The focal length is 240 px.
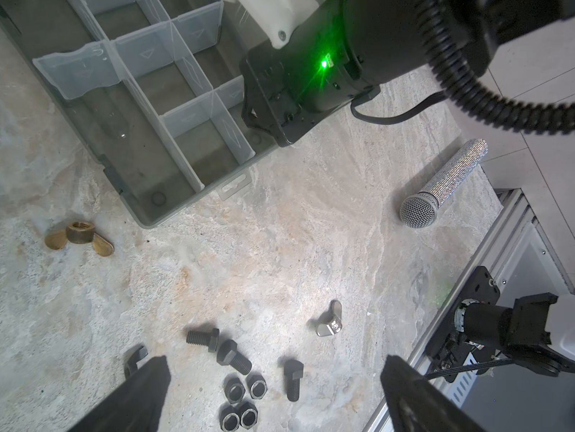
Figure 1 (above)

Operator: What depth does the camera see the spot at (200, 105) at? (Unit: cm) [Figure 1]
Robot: 25.5
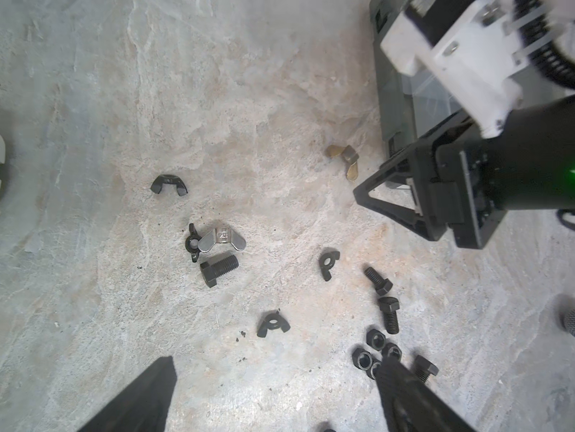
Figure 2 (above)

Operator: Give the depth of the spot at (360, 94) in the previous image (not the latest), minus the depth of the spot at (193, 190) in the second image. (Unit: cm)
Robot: -10.2
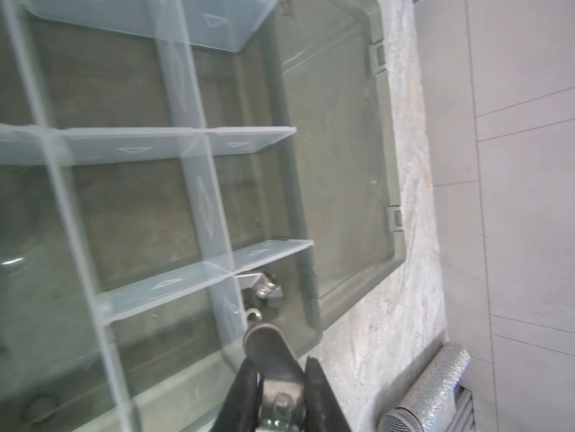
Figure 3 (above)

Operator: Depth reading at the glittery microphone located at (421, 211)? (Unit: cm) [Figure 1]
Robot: 38.2
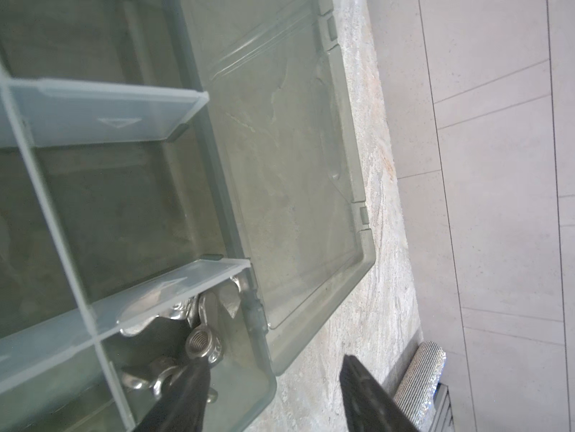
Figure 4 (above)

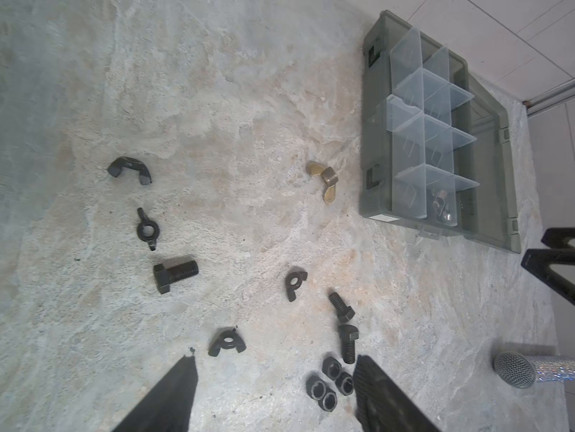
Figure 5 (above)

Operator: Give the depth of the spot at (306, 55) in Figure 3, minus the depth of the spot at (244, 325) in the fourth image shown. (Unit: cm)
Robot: 10.3
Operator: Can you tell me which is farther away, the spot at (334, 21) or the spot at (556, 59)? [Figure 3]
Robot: spot at (556, 59)
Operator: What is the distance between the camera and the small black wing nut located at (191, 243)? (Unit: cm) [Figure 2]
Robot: 27.2
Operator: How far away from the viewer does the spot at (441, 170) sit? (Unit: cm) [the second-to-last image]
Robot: 41.9
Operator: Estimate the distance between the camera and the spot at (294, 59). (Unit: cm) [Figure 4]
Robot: 23.4
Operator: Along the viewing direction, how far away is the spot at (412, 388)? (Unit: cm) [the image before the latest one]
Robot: 31.9
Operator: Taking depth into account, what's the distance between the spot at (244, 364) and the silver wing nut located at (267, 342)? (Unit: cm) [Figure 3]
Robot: 1.1
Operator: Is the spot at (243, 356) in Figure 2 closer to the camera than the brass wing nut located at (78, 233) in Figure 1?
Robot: no
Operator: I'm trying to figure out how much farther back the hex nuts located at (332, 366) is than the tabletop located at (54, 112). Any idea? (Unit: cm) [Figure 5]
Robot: 6.9
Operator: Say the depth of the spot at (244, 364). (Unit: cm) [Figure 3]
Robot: 8.2
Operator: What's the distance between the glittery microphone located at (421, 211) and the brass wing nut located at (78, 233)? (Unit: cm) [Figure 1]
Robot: 43.5
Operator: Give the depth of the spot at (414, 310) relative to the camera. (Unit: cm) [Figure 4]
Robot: 40.2
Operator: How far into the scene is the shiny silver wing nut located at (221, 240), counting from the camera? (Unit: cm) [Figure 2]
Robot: 26.8
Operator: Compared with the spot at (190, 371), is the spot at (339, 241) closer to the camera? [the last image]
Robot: no
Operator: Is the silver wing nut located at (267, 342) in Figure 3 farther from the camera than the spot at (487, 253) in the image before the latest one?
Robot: no
